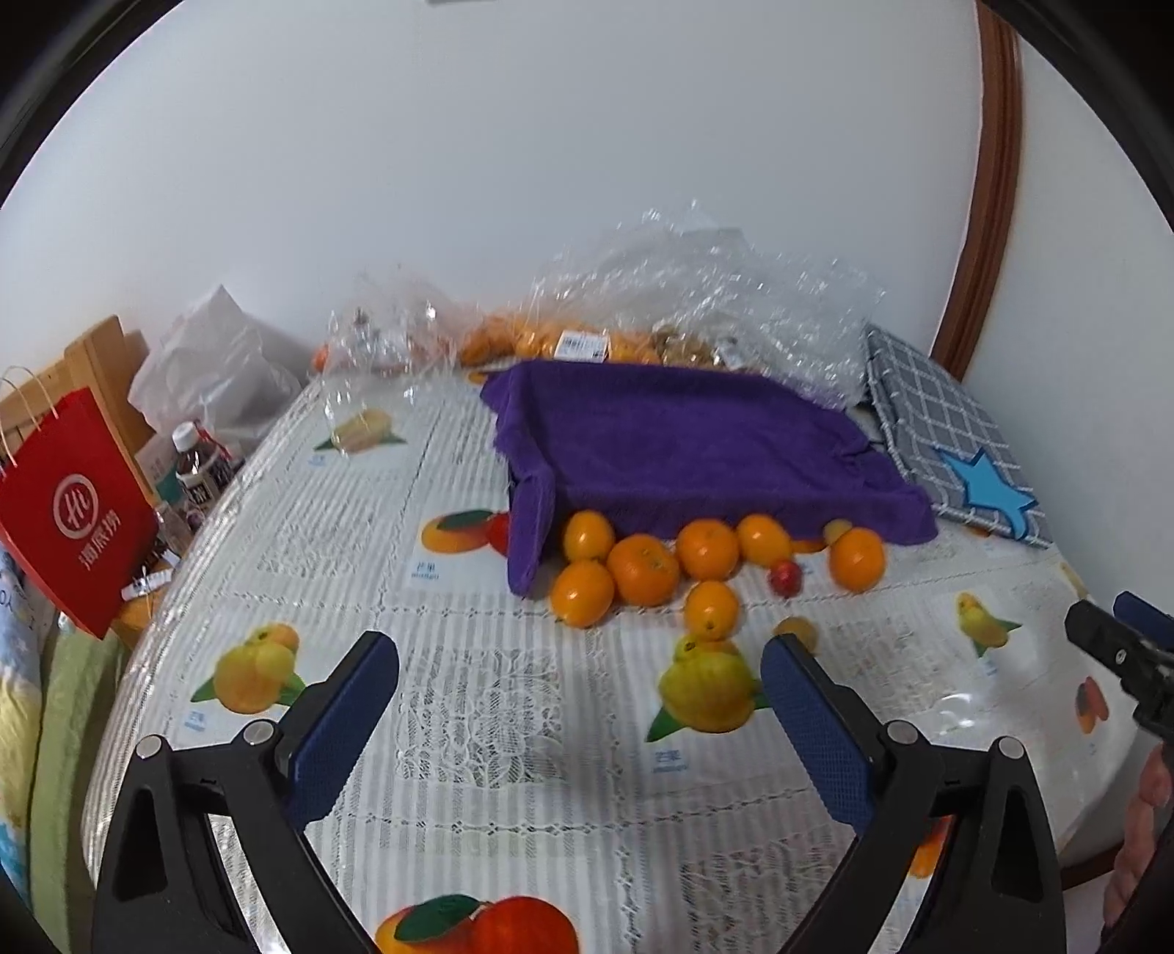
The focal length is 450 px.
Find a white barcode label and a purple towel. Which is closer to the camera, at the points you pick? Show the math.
White barcode label: pixel (577, 346), depth: about 48.9 cm
Purple towel: pixel (654, 448), depth: about 37.1 cm
Depths: 37.1 < 48.9
Closer to the camera: purple towel
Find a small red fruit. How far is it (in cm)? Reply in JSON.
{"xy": [784, 577], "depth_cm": 25.3}
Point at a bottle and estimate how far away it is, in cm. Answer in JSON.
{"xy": [202, 468], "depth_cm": 34.3}
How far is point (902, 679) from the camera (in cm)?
21.0
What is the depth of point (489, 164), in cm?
42.0
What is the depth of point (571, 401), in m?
0.415
